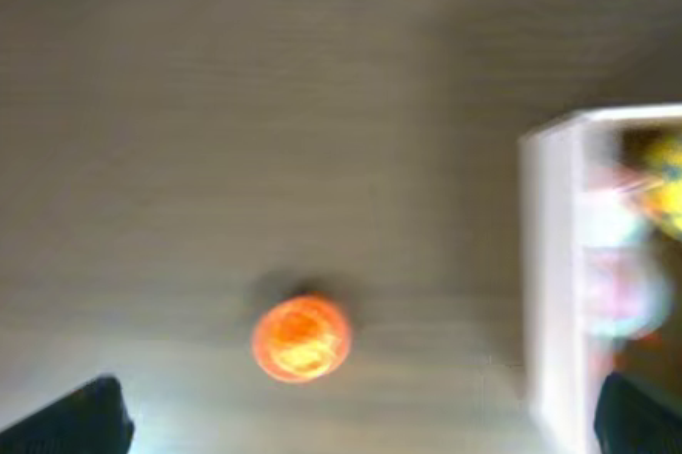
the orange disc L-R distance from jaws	left by 1.6 in
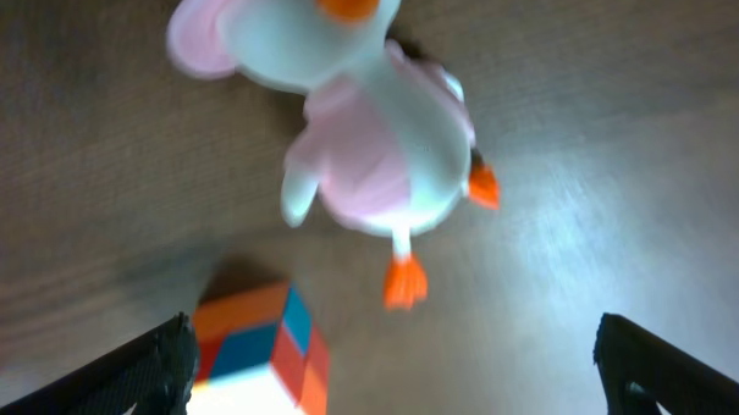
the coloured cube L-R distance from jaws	left by 1.7 in
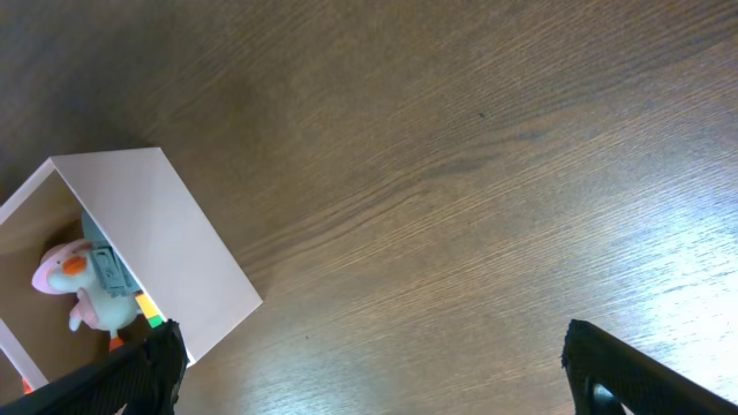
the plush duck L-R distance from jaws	left by 12.0 in
